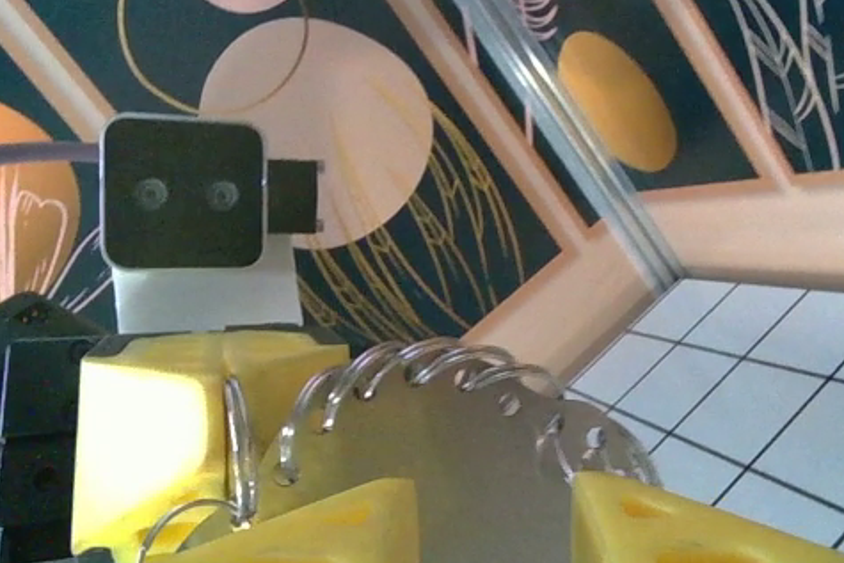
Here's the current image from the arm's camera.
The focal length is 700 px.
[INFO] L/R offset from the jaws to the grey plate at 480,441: Left by 0.2cm.
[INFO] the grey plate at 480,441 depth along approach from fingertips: 3.4cm.
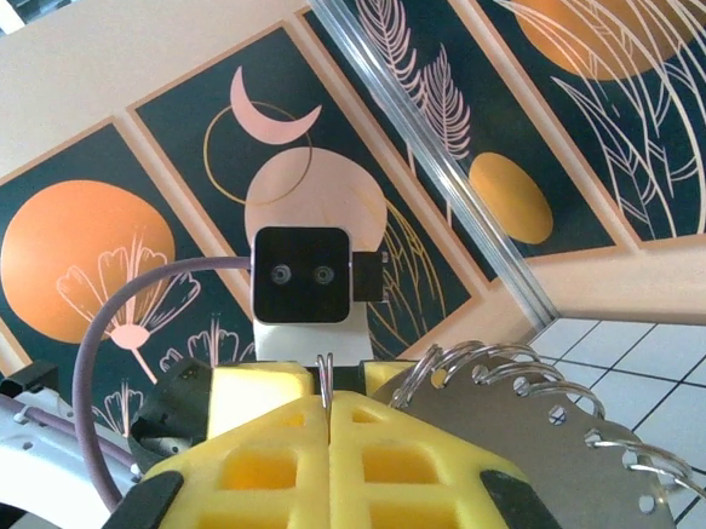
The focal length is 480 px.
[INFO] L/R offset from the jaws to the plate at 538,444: Right by 5.5cm.
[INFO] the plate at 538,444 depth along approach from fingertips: 1.9cm.
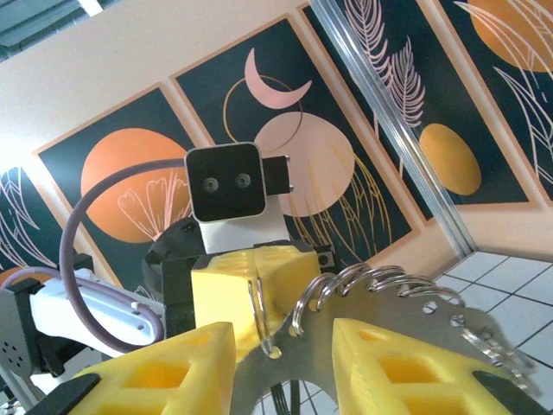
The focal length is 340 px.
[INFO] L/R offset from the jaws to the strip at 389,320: Right by 3.5cm.
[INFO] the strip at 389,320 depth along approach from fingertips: 1.5cm.
